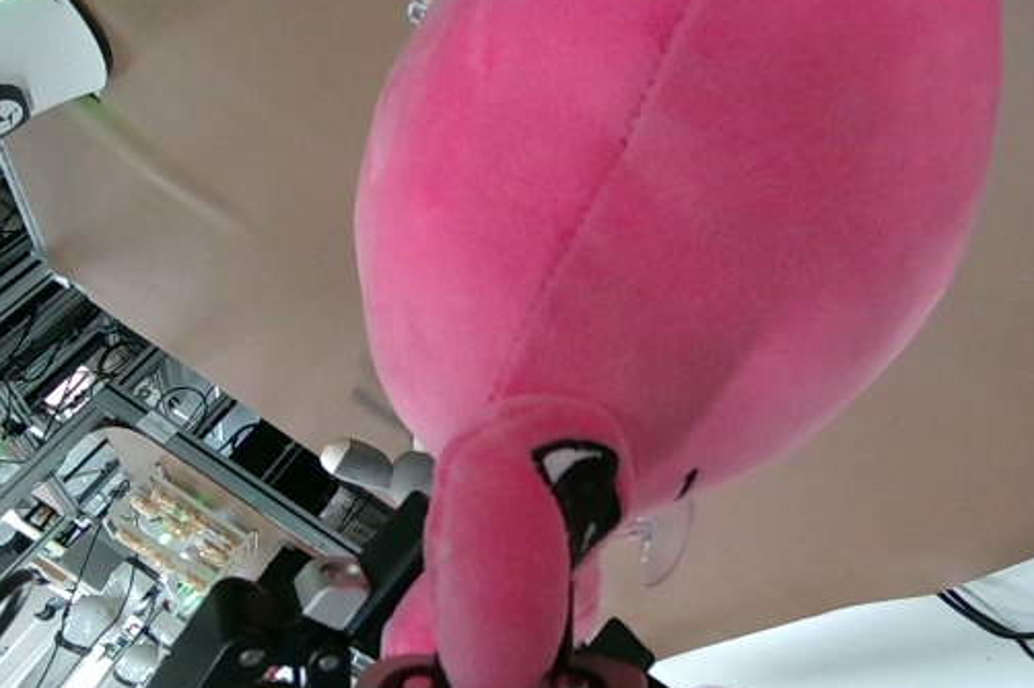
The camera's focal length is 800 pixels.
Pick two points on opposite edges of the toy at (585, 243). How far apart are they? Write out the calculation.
Actual span ~ 11.2 cm
Edges: (388, 83), (815, 430)
Span in pixels = sqrt((815 - 388)**2 + (430 - 83)**2) = 550 px
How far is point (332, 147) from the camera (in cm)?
75.0
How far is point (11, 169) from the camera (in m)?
1.189
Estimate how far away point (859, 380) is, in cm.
15.9
